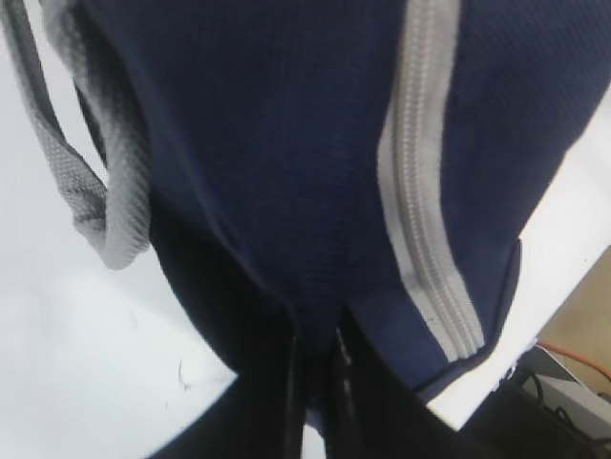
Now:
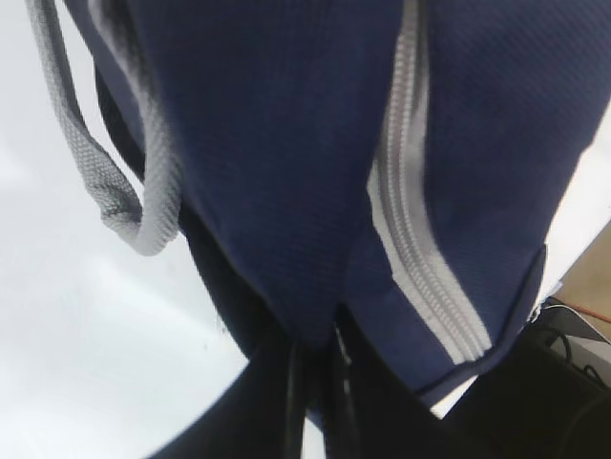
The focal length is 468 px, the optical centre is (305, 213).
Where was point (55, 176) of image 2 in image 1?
[11, 216]
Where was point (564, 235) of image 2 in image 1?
[540, 292]
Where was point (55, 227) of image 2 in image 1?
[8, 271]
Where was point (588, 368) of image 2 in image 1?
[559, 410]
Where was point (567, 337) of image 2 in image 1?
[538, 376]
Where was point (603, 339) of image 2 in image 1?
[573, 379]
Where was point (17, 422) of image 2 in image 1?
out of view
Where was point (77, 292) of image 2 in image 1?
[28, 343]
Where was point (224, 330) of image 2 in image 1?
[187, 387]
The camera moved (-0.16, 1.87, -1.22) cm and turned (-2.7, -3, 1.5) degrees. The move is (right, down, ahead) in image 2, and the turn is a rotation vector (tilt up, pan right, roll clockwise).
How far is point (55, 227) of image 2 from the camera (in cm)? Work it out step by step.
Match in image 1: (8, 271)
Lens distortion: small
With the camera's turn undone = (8, 271) rotated by (2.7, 3, -1.5) degrees = (44, 254)
Parallax in y = 254 - 227 = 27 px
Pixels from centre = 254 - 213 = 41 px
Depth = (focal length * move down - pixels from centre * move ahead) / parallax = (468 * 1.87 - 41 * (-1.22)) / 27 = (875.16 - (-50.02)) / 27 = 925.18 / 27 = 34.3 cm
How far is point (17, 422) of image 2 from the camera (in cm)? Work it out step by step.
Match in image 1: out of view, so can't triangulate
Estimated depth: about 32.7 cm
